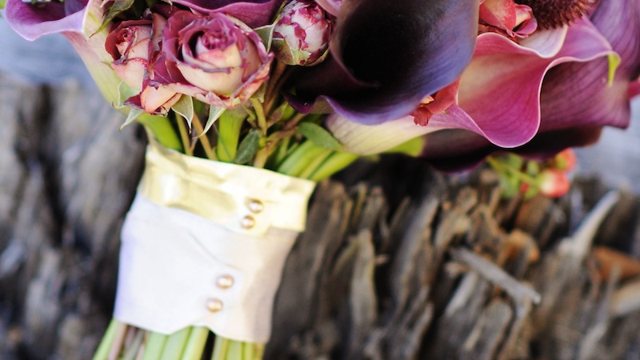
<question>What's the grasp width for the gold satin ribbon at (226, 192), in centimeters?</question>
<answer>About 2.2 cm across.</answer>
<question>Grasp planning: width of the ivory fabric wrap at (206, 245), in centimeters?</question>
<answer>roughly 6.8 cm</answer>
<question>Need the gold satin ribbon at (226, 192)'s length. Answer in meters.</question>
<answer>Approximately 0.063 m.</answer>
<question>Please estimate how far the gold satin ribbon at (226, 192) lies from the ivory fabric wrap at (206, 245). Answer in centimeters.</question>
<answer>I'd say 2.4 cm.</answer>
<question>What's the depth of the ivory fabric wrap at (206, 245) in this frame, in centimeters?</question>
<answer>That's 44.5 cm.</answer>
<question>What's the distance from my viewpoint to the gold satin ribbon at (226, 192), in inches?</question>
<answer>Depth: 17.1 in.</answer>
